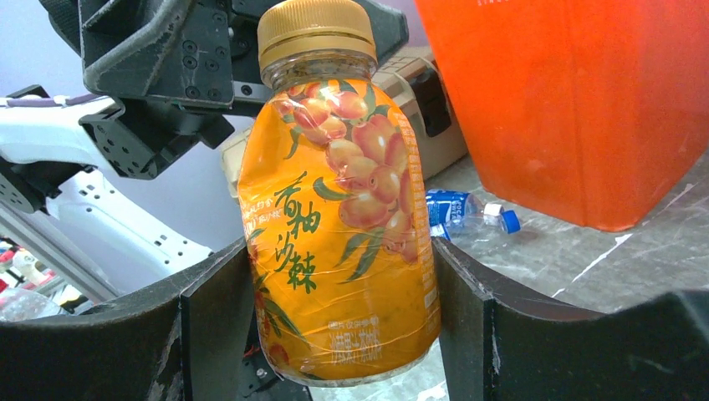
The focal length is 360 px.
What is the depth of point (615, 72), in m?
0.329
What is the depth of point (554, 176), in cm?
45.9
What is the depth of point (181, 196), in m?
0.731
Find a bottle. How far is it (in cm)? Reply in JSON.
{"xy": [331, 190], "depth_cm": 9.9}
